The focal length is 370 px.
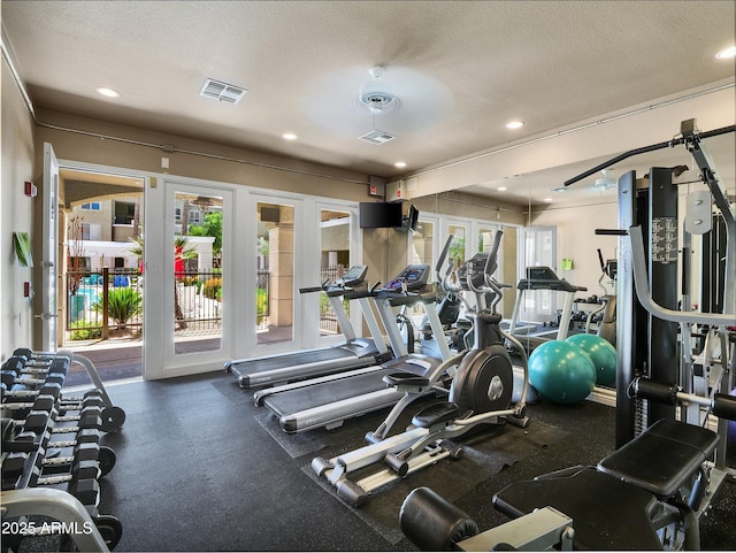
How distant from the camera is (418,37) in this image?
7.91 feet

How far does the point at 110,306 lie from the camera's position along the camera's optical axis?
6.30 meters

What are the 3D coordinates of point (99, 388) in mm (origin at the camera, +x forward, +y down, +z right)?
(2855, 858, -2066)

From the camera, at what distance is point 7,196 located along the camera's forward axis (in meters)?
2.38

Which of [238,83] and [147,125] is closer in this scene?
[238,83]

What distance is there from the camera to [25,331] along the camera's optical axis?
9.77ft

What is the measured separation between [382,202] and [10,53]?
4.24 metres

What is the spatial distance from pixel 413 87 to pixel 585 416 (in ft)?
10.2

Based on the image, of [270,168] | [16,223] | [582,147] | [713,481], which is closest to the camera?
[713,481]

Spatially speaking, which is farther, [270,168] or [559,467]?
[270,168]

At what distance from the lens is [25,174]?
9.70ft

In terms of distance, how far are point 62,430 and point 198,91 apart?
2690 millimetres

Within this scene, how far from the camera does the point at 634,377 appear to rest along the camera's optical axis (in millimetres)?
2119

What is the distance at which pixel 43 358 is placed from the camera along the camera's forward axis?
2393 mm

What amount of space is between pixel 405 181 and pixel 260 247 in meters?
2.49

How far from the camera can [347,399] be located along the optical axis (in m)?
3.10

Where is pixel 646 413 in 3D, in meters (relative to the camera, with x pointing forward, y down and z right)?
(2.03, 0.75, 1.53)

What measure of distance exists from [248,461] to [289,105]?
2.98 meters

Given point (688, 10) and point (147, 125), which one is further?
point (147, 125)

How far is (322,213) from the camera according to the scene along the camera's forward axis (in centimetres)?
568

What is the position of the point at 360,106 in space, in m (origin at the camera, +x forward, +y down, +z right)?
(3.42, -1.57, -0.07)

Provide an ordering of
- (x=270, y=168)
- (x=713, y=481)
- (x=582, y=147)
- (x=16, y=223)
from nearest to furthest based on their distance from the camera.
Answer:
1. (x=713, y=481)
2. (x=16, y=223)
3. (x=582, y=147)
4. (x=270, y=168)

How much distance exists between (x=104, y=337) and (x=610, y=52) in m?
7.61
